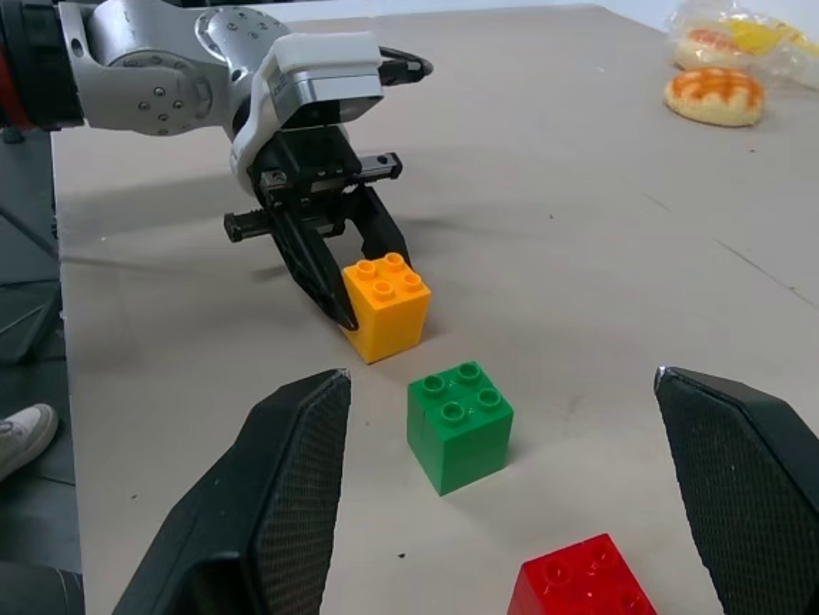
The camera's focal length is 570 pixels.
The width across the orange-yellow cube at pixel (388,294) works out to 0.036 meters.
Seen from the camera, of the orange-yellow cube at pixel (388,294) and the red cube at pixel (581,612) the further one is the orange-yellow cube.
